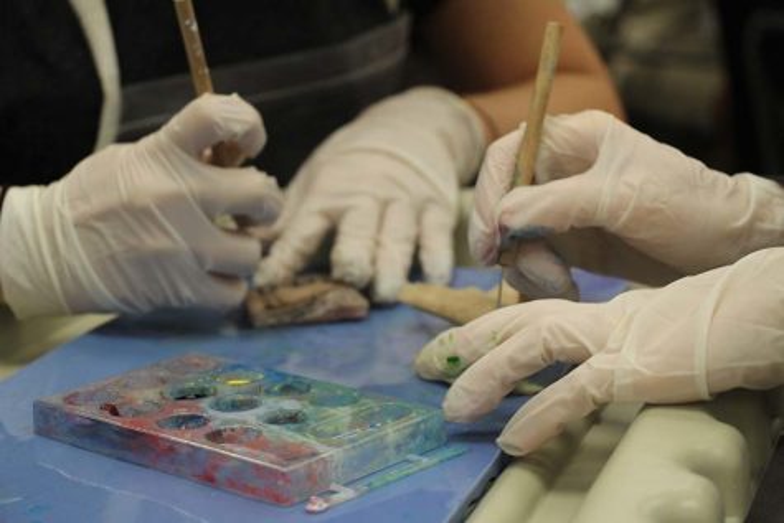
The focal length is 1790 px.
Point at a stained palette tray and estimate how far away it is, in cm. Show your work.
Position in the image: (241, 428)
Opposite edges: (33, 408), (443, 441)
Apparent size = sqrt((443 - 33)**2 + (441 - 408)**2) = 411 px
Physical size ~ 17.1 cm
Distance from the camera = focal length * physical size / apparent size = 1790 * 17.1 / 411 = 74.5 cm
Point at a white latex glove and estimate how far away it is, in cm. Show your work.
Position in the image: (382, 193)
Opposite edges: (259, 284), (469, 108)
Apparent size = sqrt((469 - 259)**2 + (284 - 108)**2) = 274 px
Physical size ~ 15.2 cm
Distance from the camera = focal length * physical size / apparent size = 1790 * 15.2 / 274 = 99.3 cm
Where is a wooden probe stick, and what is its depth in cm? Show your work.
Position in the image: (533, 121)
Opposite edges: (497, 306), (557, 22)
Apparent size = sqrt((557 - 497)**2 + (306 - 22)**2) = 290 px
Physical size ~ 13.0 cm
Distance from the camera = focal length * physical size / apparent size = 1790 * 13.0 / 290 = 80.2 cm
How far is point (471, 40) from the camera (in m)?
1.20
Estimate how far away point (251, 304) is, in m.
0.92
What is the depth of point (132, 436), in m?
0.74
